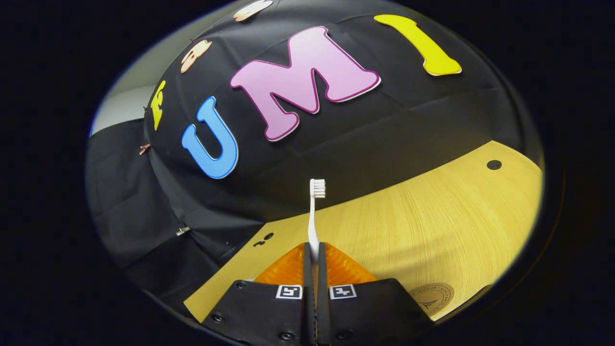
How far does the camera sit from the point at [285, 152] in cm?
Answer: 48.5
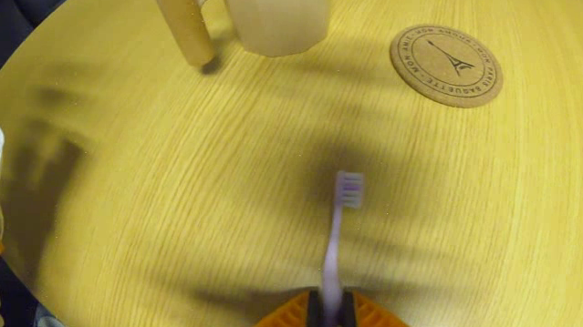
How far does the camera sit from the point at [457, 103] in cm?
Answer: 18.0
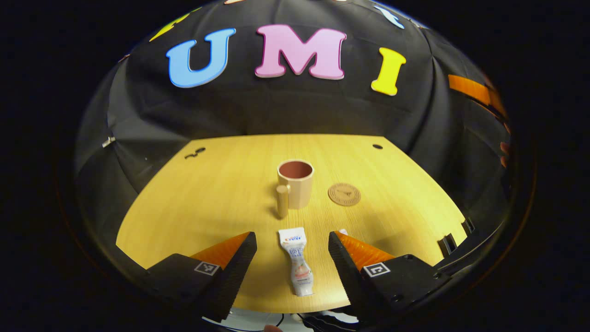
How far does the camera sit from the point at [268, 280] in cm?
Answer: 18.0
